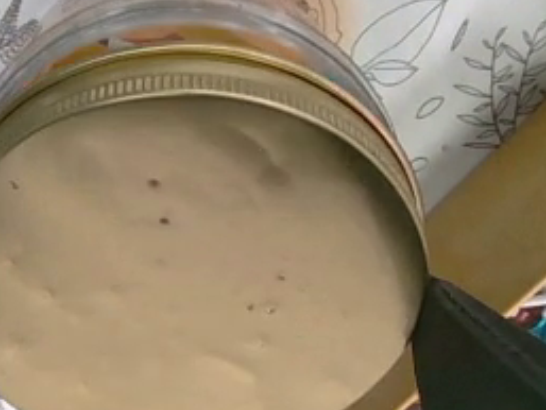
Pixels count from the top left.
[INFO] the spot at (141, 181) camera distance: 5 inches
[INFO] the spot at (198, 311) z distance from camera: 5 inches
[INFO] estimated depth of the spot at (281, 234): 5 inches
[INFO] the spot at (52, 81) distance to camera: 5 inches
[INFO] camera range to the spot at (372, 224): 5 inches
